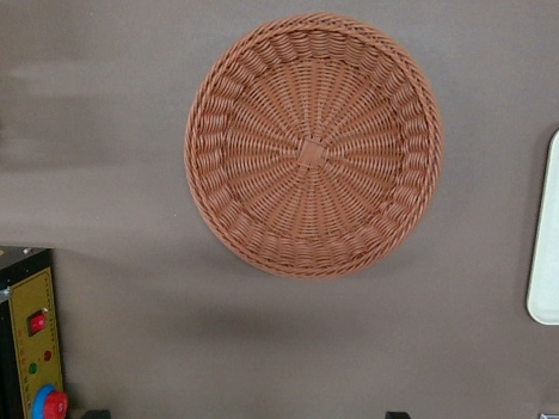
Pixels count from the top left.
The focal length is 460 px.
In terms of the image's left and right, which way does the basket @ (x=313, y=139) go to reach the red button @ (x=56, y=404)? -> Left
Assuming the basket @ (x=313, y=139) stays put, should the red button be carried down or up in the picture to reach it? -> Up
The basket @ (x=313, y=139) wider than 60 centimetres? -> Nope
